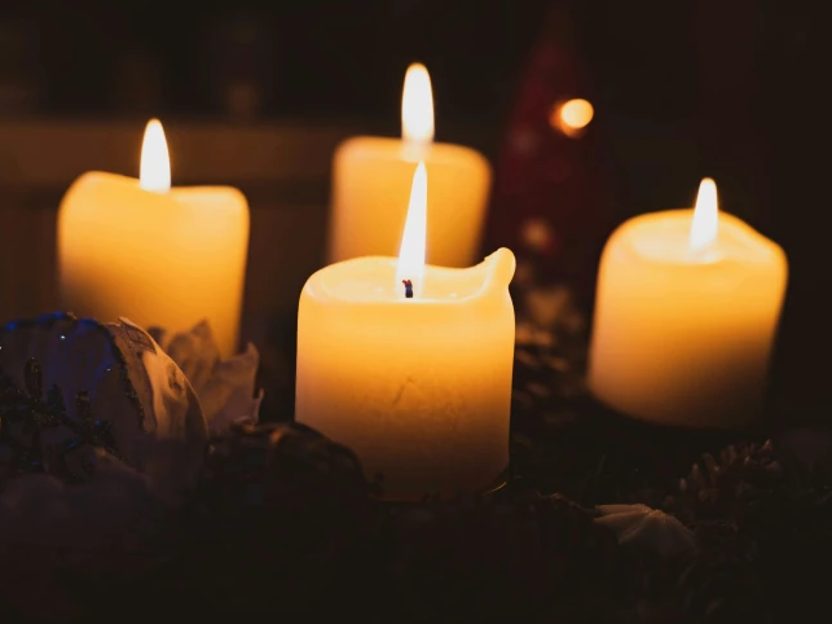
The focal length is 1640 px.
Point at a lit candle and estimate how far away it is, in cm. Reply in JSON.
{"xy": [412, 363], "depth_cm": 44.7}
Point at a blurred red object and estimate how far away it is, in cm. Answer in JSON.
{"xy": [554, 167], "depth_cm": 74.4}
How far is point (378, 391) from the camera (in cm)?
44.9
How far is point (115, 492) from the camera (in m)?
0.405
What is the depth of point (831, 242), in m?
0.950
